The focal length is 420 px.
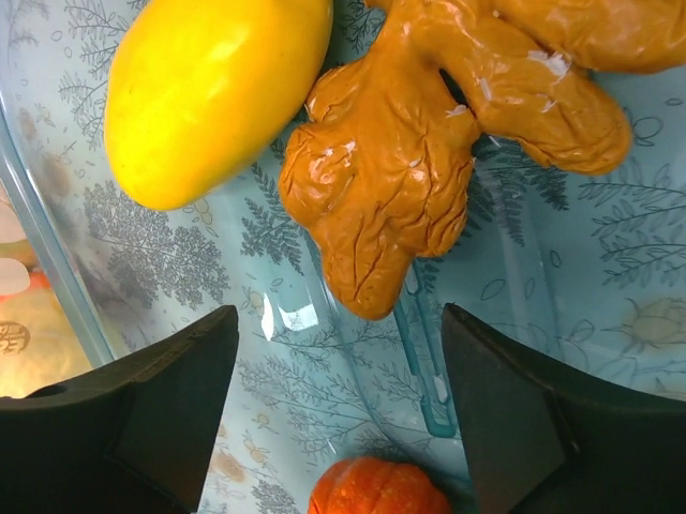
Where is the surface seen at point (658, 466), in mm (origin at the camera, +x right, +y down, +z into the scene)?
(39, 25, 51)

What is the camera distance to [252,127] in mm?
139

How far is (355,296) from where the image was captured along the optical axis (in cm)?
14.5

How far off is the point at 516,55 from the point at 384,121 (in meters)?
0.039

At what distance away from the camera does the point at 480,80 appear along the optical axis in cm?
11.4

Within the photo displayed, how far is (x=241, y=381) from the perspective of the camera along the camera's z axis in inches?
10.77

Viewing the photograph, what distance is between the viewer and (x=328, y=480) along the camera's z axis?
21.5 cm

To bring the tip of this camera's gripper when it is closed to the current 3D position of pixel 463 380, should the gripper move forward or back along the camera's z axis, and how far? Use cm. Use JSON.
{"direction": "back", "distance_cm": 2.7}

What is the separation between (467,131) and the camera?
0.121m

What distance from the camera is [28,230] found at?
170mm

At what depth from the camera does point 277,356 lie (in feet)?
0.805

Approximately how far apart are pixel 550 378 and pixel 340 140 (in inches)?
3.62

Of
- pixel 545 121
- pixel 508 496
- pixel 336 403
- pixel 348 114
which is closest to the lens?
pixel 508 496

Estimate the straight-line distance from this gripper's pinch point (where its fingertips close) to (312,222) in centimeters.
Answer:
3.5

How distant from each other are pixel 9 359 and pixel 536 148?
9.63 inches

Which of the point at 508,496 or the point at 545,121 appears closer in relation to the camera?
the point at 508,496

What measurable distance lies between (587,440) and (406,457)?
181 millimetres

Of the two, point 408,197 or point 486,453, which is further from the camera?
point 408,197

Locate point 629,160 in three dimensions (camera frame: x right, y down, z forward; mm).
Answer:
(87, -31, 127)

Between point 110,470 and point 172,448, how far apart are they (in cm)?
2.5

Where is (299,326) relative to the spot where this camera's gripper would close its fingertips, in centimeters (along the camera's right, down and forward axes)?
(-2.2, 1.5, 7.7)

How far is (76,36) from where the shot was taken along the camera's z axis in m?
0.228

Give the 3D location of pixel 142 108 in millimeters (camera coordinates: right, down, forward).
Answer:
(-66, -51, 138)

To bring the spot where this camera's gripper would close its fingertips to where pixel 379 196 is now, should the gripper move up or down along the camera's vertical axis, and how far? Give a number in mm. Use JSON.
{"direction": "up", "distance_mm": 40}

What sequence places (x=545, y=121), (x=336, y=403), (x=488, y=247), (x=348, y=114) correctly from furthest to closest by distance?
(x=336, y=403), (x=488, y=247), (x=348, y=114), (x=545, y=121)

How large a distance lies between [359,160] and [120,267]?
9.07 inches

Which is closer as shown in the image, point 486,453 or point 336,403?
point 486,453
